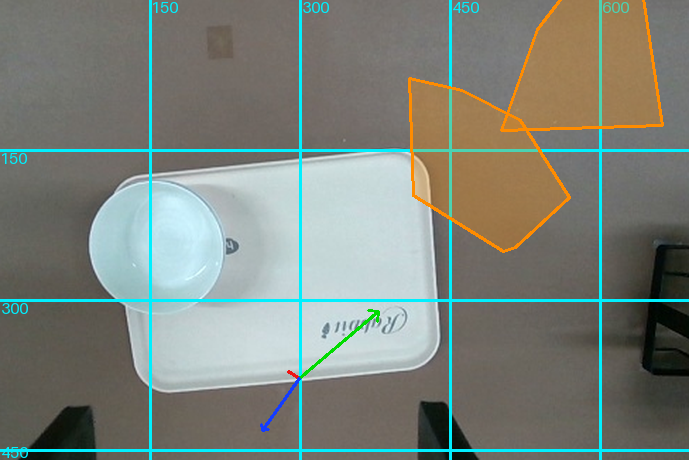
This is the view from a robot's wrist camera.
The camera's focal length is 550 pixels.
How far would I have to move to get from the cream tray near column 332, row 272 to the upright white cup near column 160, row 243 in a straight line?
Around 16.9 centimeters

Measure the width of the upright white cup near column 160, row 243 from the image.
Around 11.7 centimeters

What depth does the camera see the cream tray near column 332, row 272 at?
Around 53.9 centimeters

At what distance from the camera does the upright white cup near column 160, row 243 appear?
Around 52.1 centimeters

